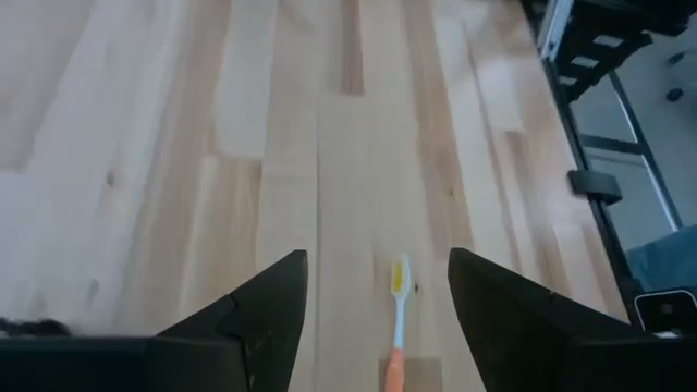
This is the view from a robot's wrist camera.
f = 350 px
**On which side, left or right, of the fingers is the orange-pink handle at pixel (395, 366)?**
Right.

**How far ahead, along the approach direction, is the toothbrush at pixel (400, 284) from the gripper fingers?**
5.2in.

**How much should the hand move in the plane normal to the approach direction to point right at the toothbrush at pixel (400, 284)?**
1.1in right / 3.8in down.

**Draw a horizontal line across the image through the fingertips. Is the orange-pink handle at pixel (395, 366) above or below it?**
Below.

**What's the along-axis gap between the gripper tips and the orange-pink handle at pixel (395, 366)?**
3.6in.

